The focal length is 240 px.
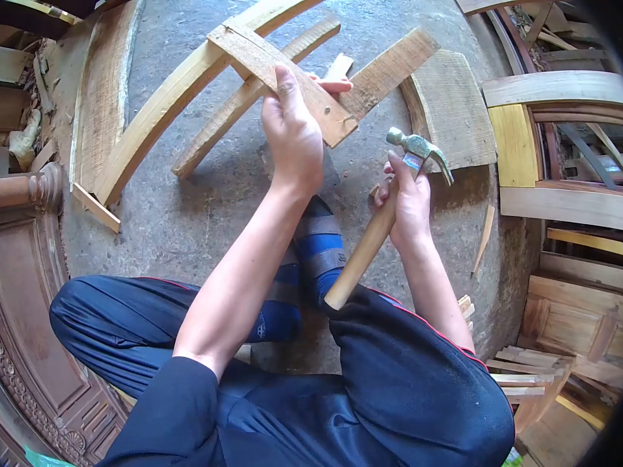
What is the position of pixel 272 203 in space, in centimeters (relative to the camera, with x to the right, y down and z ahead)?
(-3.9, -3.0, 23.8)

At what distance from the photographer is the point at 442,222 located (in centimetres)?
58.5

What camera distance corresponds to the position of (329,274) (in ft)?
1.49

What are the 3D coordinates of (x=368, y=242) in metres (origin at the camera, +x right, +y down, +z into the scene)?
(0.083, 0.013, 0.343)

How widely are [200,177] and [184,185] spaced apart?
3.9 cm

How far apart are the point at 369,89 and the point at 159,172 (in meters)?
0.47

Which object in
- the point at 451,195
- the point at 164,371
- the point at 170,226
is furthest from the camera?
the point at 451,195

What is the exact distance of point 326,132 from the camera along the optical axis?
9.01 inches

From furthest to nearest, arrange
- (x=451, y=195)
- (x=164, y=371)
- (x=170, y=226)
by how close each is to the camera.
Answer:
(x=451, y=195)
(x=170, y=226)
(x=164, y=371)

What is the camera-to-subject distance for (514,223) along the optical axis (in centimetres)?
64.3

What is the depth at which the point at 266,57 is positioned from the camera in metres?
0.21

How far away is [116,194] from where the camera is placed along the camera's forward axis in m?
0.25

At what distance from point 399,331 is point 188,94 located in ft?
1.20

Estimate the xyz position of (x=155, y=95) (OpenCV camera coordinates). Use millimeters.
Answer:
(-190, -174, 215)

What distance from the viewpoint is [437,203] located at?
0.57 m

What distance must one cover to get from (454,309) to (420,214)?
14.3cm

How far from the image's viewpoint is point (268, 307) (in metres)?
0.44

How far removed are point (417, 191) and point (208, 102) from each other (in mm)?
474

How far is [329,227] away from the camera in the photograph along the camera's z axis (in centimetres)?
49.4

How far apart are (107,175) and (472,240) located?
2.837 feet

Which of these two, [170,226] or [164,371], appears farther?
[170,226]

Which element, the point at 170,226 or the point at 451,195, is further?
the point at 451,195
